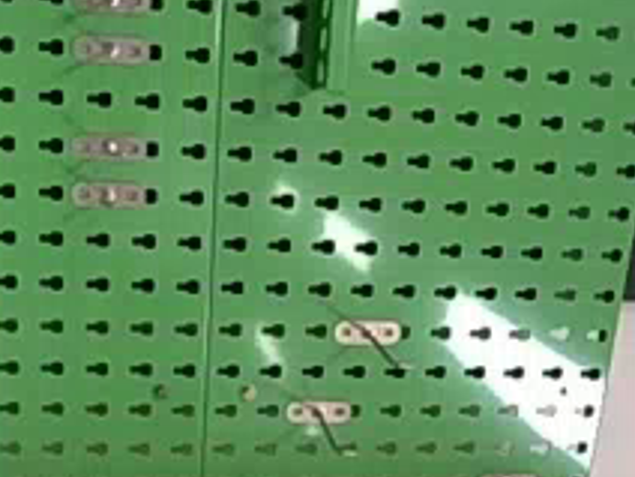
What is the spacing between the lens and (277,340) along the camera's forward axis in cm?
82.3

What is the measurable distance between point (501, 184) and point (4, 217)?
607 mm

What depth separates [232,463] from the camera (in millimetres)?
845

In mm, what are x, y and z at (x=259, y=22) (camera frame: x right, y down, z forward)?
(-68, -246, 736)

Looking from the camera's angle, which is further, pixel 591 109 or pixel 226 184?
pixel 591 109

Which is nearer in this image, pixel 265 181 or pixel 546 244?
pixel 265 181

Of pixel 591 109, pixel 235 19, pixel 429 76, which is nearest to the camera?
pixel 235 19

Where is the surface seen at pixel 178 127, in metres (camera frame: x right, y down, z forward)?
(-0.163, -0.129, 0.740)

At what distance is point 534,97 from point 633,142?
146mm

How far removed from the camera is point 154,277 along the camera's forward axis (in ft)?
2.528

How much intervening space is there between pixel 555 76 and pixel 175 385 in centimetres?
60.5

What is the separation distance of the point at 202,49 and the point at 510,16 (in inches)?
14.41

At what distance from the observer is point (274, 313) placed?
81.5 cm

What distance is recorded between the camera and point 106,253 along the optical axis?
0.752 meters

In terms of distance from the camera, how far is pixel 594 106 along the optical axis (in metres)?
0.847

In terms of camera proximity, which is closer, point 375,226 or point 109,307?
point 109,307

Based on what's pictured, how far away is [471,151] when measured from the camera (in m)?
0.825

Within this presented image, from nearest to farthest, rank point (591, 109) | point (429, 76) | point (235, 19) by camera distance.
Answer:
point (235, 19) → point (429, 76) → point (591, 109)

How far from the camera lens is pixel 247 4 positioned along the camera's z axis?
0.736 meters

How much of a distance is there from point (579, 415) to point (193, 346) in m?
0.540

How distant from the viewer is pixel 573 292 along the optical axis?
0.904 m

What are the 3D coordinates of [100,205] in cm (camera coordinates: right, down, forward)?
(-25.7, -3.9, 73.9)

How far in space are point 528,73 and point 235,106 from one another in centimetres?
35.6
